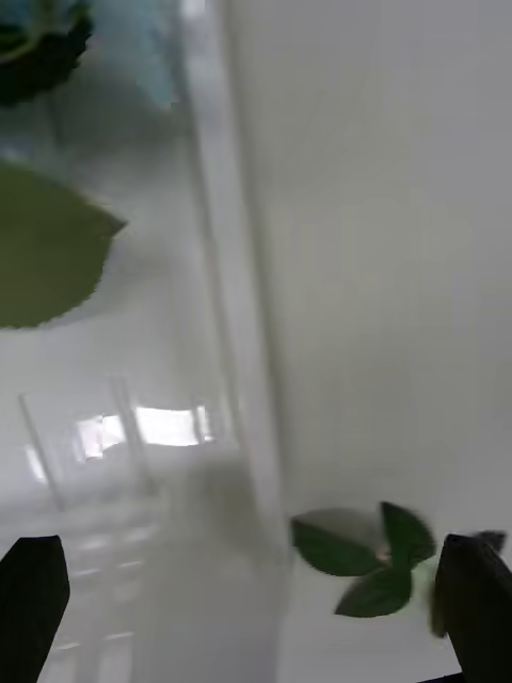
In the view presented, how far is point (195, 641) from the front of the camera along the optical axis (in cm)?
19.0

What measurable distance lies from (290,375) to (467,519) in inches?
6.70

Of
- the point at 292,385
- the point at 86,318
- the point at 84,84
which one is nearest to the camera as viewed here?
the point at 84,84

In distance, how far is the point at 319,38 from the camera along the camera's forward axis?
0.18 m

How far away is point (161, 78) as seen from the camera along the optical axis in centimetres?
17.4

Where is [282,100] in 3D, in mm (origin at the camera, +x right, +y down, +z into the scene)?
(13, -108, 185)

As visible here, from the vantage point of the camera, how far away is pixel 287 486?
0.837ft

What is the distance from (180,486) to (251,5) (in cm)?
23.5

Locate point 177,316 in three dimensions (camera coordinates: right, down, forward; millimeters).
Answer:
(-38, -13, 208)

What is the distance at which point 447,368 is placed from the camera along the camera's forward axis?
0.24 metres

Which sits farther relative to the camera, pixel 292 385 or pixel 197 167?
pixel 292 385

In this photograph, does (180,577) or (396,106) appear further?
(180,577)

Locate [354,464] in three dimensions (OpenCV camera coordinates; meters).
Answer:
(0.062, 0.075, 0.255)

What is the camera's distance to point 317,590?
0.29 m

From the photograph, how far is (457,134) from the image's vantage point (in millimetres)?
199

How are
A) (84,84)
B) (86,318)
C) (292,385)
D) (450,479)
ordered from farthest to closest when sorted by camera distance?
(450,479) → (292,385) → (86,318) → (84,84)

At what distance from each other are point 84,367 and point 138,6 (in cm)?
15.7

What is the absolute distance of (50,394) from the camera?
0.21 meters

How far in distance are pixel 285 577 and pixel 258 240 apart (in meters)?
0.22

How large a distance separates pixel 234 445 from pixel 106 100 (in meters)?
0.18

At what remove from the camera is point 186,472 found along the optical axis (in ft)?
0.77

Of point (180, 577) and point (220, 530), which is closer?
point (180, 577)

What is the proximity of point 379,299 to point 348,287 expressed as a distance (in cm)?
1.9
